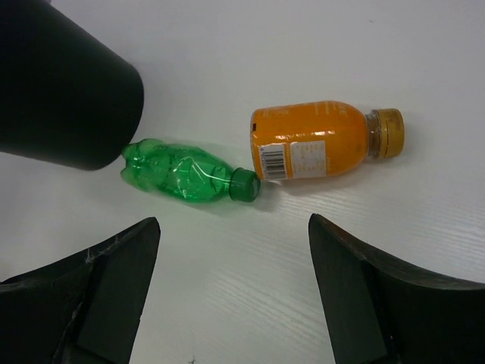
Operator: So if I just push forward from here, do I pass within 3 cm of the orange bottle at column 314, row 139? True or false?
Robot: false
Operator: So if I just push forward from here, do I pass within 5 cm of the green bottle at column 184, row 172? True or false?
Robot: false
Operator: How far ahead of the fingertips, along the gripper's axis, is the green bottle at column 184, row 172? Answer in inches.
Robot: I'd say 4.6 in.
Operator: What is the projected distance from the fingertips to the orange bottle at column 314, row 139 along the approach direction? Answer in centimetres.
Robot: 9.1 cm forward.
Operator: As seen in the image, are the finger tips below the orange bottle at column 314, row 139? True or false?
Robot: True.
